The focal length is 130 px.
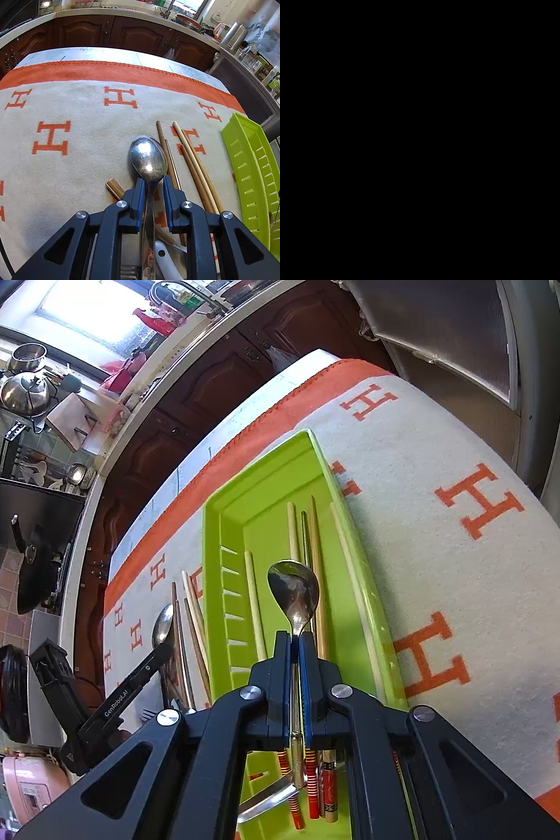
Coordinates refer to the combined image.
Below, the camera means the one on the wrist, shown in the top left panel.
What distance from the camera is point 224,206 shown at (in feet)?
0.430

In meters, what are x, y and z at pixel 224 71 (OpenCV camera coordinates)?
(0.547, -0.469, 0.669)

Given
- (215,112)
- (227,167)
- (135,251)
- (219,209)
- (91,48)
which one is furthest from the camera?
(91,48)

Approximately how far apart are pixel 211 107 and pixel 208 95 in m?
0.043

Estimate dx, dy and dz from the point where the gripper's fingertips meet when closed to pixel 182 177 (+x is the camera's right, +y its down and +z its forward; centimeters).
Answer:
(3.7, 0.2, 1.3)

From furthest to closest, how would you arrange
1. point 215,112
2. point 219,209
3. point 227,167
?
point 215,112 → point 227,167 → point 219,209

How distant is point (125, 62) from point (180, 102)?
6.03 inches

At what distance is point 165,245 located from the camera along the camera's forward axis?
95 millimetres

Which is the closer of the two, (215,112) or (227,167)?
(227,167)

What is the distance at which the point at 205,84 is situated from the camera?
303 millimetres

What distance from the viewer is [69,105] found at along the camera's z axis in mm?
154

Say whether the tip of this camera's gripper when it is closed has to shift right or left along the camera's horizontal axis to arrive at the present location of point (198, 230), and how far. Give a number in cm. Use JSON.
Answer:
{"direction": "right", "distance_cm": 1.8}

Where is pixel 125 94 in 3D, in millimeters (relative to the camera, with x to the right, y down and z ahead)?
(-23, -69, 190)

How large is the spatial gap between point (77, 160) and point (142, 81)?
172mm

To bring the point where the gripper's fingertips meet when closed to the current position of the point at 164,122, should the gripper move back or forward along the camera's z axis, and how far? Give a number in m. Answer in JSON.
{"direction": "forward", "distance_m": 0.051}

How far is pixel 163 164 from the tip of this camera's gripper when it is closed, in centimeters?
2.0

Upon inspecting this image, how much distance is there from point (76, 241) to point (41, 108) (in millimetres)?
167

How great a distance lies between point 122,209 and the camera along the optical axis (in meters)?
0.073

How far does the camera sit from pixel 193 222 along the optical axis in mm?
59

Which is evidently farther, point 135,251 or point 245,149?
point 245,149

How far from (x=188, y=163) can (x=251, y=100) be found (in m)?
0.690

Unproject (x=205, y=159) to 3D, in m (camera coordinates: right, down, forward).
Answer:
(0.088, 0.027, 0.164)

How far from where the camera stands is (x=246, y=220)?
11.6 cm

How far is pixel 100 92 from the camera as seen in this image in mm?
179

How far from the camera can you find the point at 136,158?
12.8 cm
